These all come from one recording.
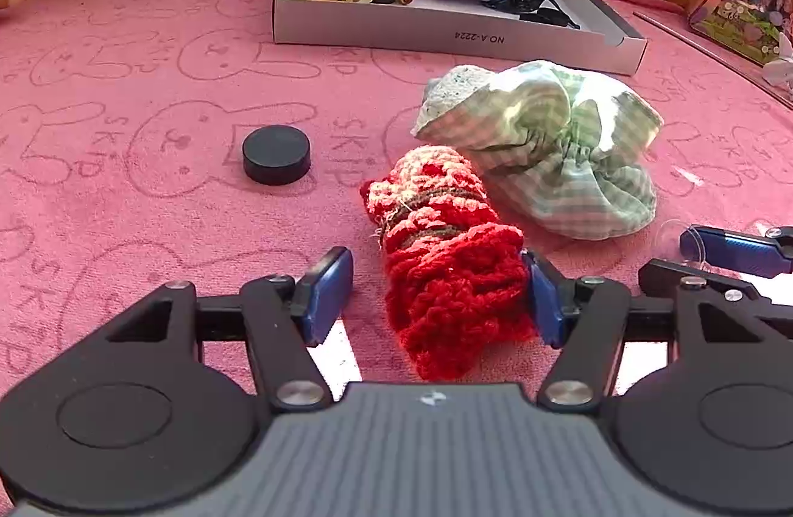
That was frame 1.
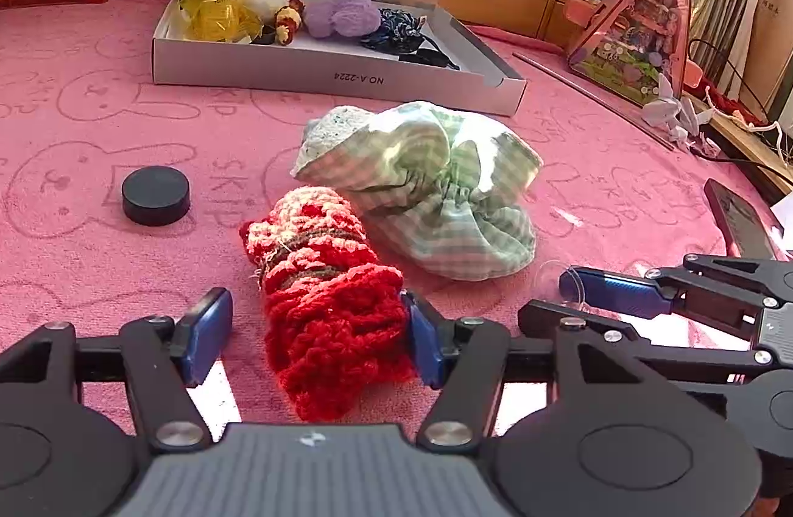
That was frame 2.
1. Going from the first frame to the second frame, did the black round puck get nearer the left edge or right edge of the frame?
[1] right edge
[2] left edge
2
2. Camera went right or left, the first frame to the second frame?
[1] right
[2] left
1
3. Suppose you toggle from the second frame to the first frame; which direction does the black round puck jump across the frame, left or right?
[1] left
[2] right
2
